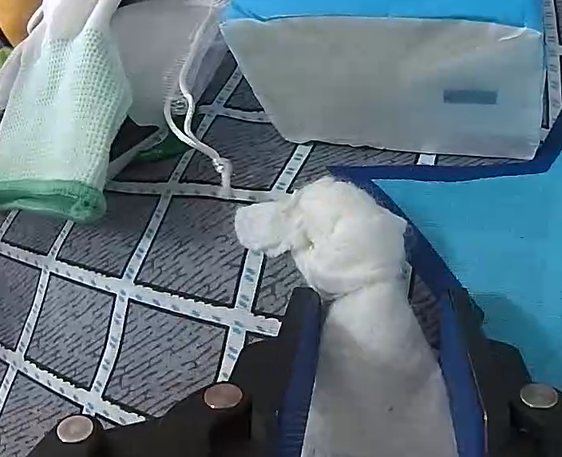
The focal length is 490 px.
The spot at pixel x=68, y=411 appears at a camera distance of 14.4 cm.
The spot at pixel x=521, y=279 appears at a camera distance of 11.8 cm.
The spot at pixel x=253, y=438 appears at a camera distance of 7.6 cm.
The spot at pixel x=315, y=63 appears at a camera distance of 13.1 cm.
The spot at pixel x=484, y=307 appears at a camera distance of 11.8 cm.
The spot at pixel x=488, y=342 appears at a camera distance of 9.2 cm.
